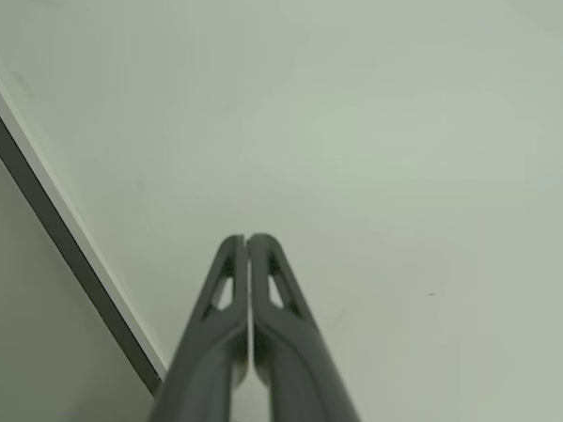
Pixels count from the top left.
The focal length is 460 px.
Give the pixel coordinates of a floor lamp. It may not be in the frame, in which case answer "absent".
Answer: absent
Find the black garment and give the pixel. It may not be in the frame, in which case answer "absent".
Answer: absent
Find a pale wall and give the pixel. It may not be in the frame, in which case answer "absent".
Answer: <480, 88>
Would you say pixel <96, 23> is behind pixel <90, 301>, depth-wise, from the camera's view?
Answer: No.
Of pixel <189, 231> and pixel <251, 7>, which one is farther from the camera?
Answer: pixel <189, 231>
